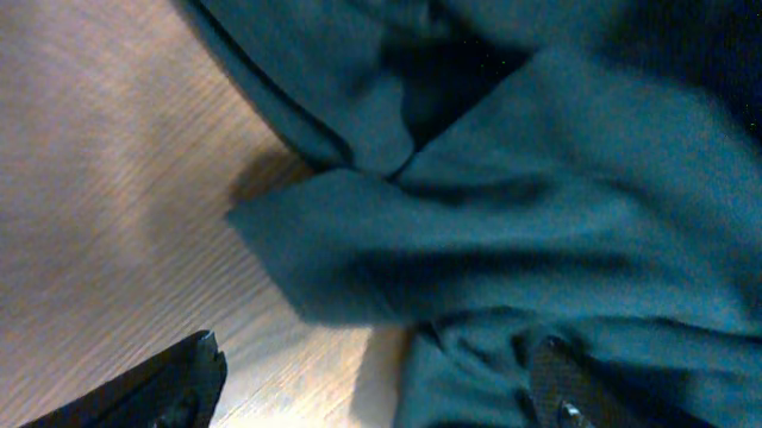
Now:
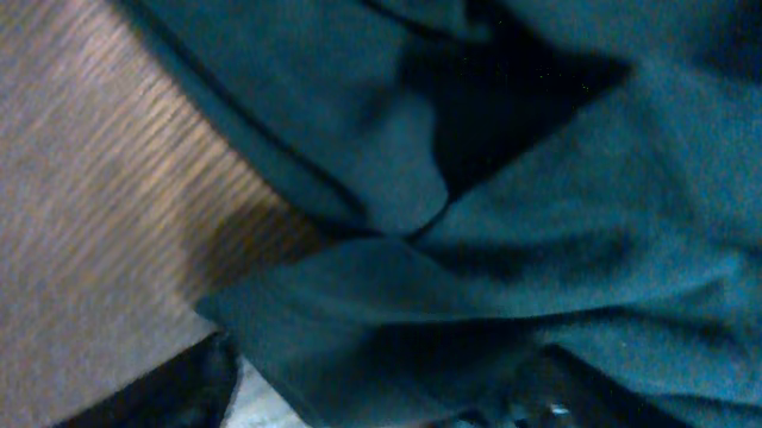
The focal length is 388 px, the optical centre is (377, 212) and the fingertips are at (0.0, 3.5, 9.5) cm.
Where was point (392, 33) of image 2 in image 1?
[375, 30]
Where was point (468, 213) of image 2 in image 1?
[428, 159]
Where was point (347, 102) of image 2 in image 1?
[342, 76]
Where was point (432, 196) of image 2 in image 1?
[402, 147]
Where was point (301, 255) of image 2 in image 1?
[305, 179]
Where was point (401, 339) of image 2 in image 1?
[373, 252]
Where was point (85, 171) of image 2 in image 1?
[148, 125]
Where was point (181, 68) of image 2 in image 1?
[225, 51]
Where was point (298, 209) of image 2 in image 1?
[303, 158]
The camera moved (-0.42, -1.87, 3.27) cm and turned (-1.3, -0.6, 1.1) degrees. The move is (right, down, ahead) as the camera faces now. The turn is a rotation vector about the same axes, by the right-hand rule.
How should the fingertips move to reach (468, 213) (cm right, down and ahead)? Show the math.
In image 1: (428, 159)
Lens distortion: small
Corrected for the turn = (428, 159) rotated by (1.3, 0.6, -1.1) degrees = (431, 149)
Shift in y = 149 − 213 = -64 px
Pixels from centre = 149 − 212 = -63 px
Depth = (focal length × move down − pixels from centre × move ahead) ÷ shift = (388 × (-1.87) − (-63) × 3.27) ÷ (-64) = (-725.56 − (-206.01)) ÷ (-64) = -519.55 ÷ (-64) = 8.1 cm
Right of the camera = (x − centre x) × depth ÷ focal length = (468 − 377) × 8.1 ÷ 388 = 1.9 cm
Down from the camera = (y − centre y) × depth ÷ focal length = (213 − 212) × 8.1 ÷ 388 = 0.0 cm
Offset = (right, down, depth) − fingertips = (1.9, 0.0, 8.1) − (0.0, 3.5, 9.5) = (1.9, -3.5, -1.4) cm
Between the fingers? no
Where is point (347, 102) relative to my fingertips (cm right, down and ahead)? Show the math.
In image 1: (342, 76)
Lens distortion: small
Corrected for the turn = (342, 76) rotated by (1.3, 0.6, -1.1) degrees = (343, 67)
Shift in y = 67 − 102 = -35 px
Pixels from centre = 67 − 212 = -145 px
Depth = (focal length × move down − pixels from centre × move ahead) ÷ shift = (388 × (-1.87) − (-145) × 3.27) ÷ (-35) = (-725.56 − (-474.15)) ÷ (-35) = -251.41 ÷ (-35) = 7.2 cm
Right of the camera = (x − centre x) × depth ÷ focal length = (347 − 377) × 7.2 ÷ 388 = -0.6 cm
Down from the camera = (y − centre y) × depth ÷ focal length = (102 − 212) × 7.2 ÷ 388 = -2.0 cm
Offset = (right, down, depth) − fingertips = (-0.6, -2.0, 7.2) − (0.0, 3.5, 9.5) = (-0.6, -5.5, -2.3) cm
Between the fingers? no
